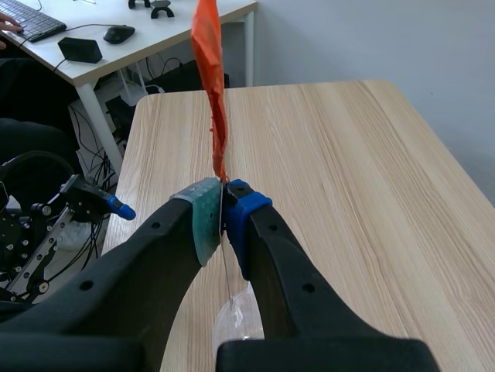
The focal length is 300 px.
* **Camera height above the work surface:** 0.383 meters.
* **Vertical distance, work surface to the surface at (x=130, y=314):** 0.313 meters.
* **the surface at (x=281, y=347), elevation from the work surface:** 0.333 meters.
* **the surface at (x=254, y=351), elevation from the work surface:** 0.334 meters.
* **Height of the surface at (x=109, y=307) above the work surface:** 0.322 meters.
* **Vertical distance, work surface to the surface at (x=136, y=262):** 0.318 meters.
